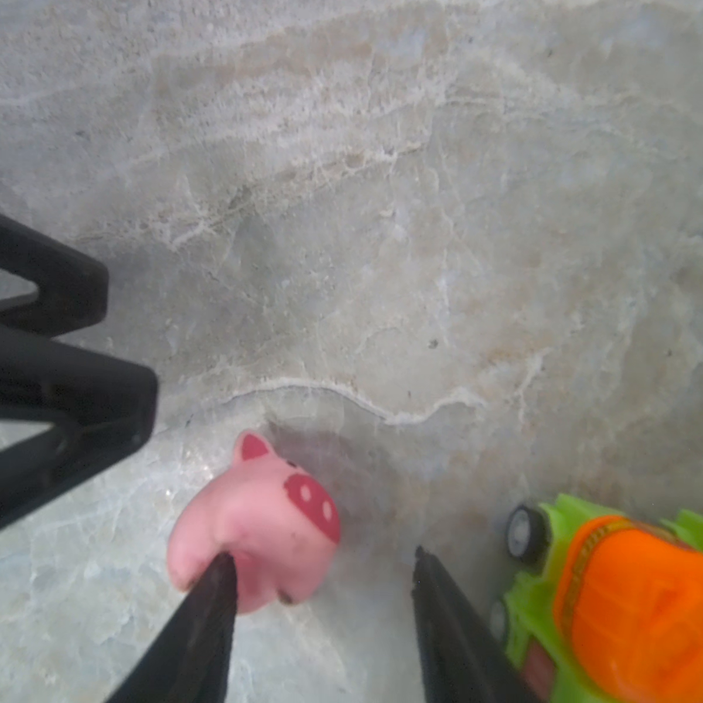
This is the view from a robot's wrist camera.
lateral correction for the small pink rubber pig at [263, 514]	Left.
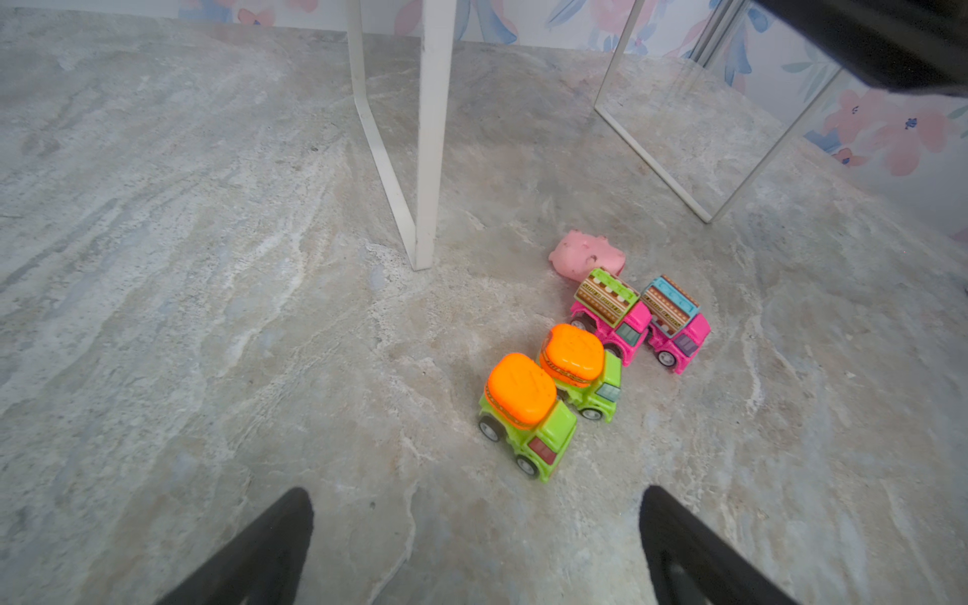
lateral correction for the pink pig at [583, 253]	Right.
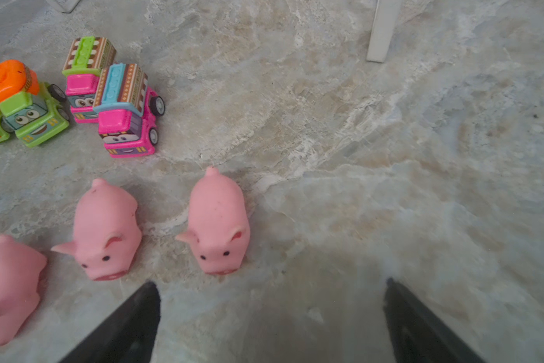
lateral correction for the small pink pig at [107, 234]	Left.
